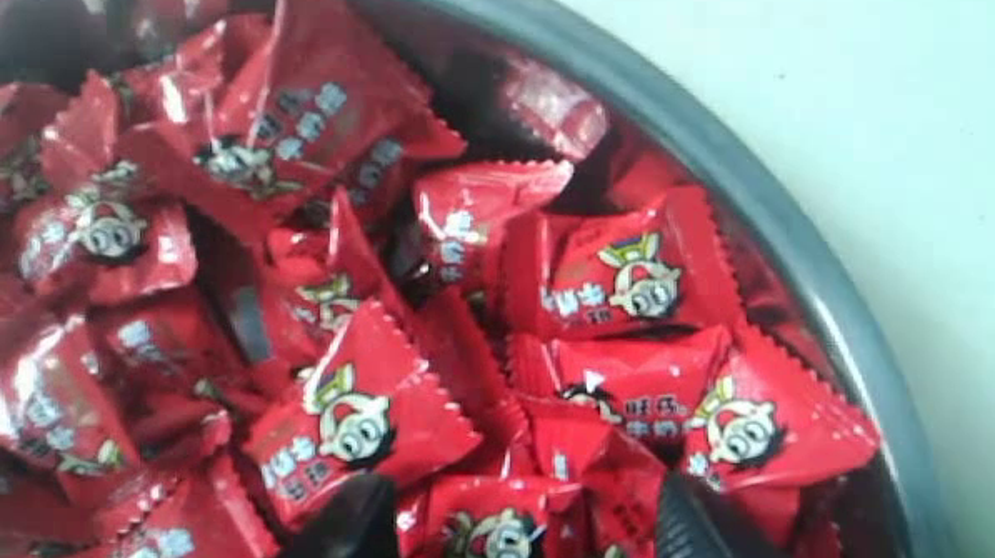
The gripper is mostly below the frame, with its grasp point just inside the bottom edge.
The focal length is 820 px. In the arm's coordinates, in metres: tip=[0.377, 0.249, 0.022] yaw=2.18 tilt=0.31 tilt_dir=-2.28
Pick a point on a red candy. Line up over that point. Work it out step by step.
Red candy: pixel (587, 277)
Spot straight below the gripper: (529, 520)
Gap right in the image ≈ 0.008 m
Gap up in the image ≈ 0.037 m
Image right, in the arm's axes = (cos(yaw), sin(yaw)) = (cos(2.18), sin(2.18)) = (-0.572, 0.820)
Image up, in the arm's axes = (-sin(yaw), cos(yaw)) = (-0.820, -0.572)
Move = gap right · image right + gap up · image up = 0.008 · (-0.572, 0.820) + 0.037 · (-0.820, -0.572) = (-0.035, -0.015) m
New position = tip + move = (0.377, 0.249) + (-0.035, -0.015) = (0.342, 0.234) m
Length of the move = √((-0.035)² + (-0.015)²) = 0.038 m
Already lined up (within 0.02 m)? 0.038 ≥ 0.02, so no
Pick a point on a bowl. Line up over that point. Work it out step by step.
Bowl: pixel (60, 14)
Spot straight below the gripper: (529, 520)
Gap right in the image ≈ -0.079 m
Gap up in the image ≈ 0.079 m
Image right, in the arm's axes = (cos(yaw), sin(yaw)) = (cos(2.18), sin(2.18)) = (-0.572, 0.820)
Image up, in the arm's axes = (-sin(yaw), cos(yaw)) = (-0.820, -0.572)
Move = gap right · image right + gap up · image up = -0.079 · (-0.572, 0.820) + 0.079 · (-0.820, -0.572) = (-0.020, -0.110) m
New position = tip + move = (0.377, 0.249) + (-0.020, -0.110) = (0.357, 0.139) m
Length of the move = √((-0.020)² + (-0.110)²) = 0.112 m
Already lined up (within 0.02 m)? 0.112 ≥ 0.02, so no
